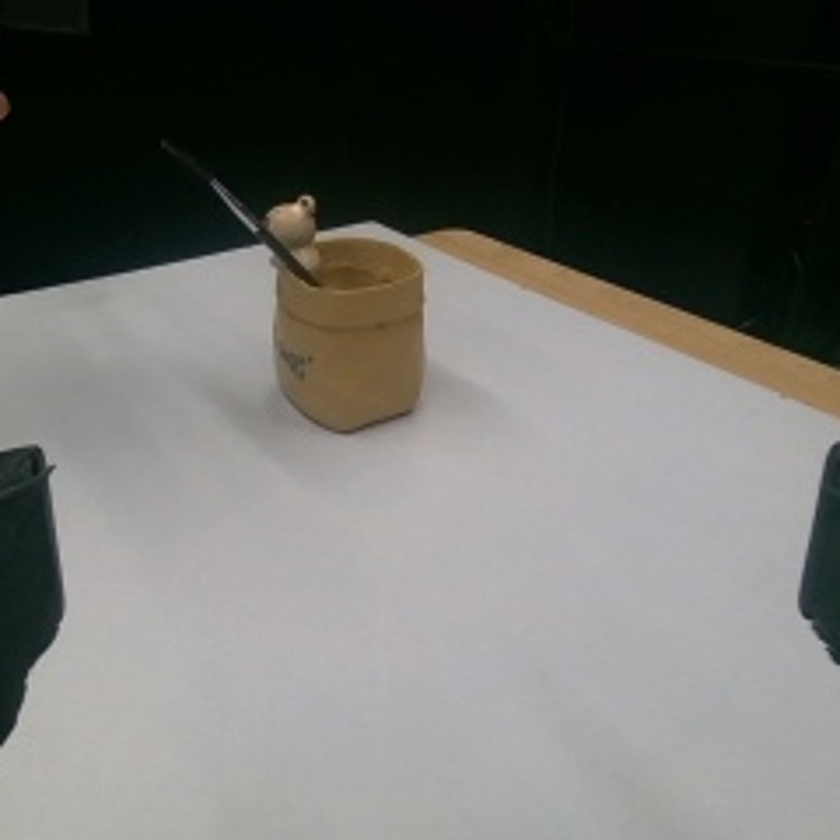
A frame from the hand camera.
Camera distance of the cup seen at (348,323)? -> Around 35.4 centimeters.
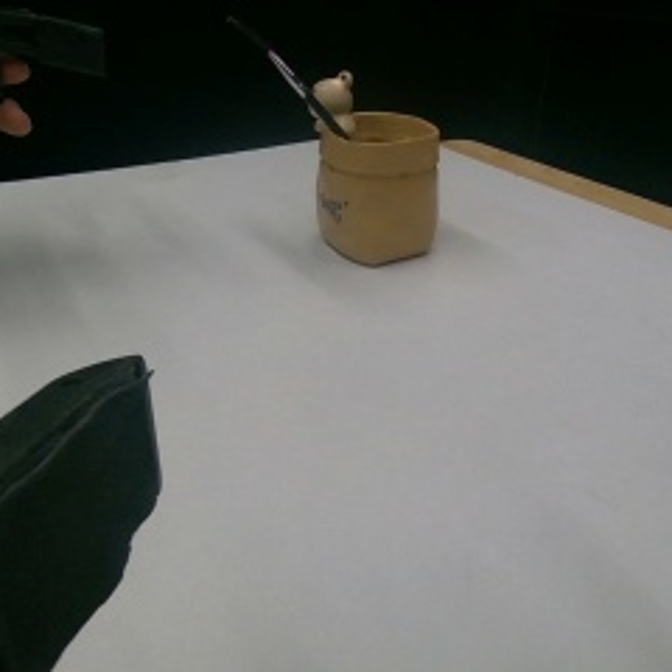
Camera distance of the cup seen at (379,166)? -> Around 34.8 centimeters.
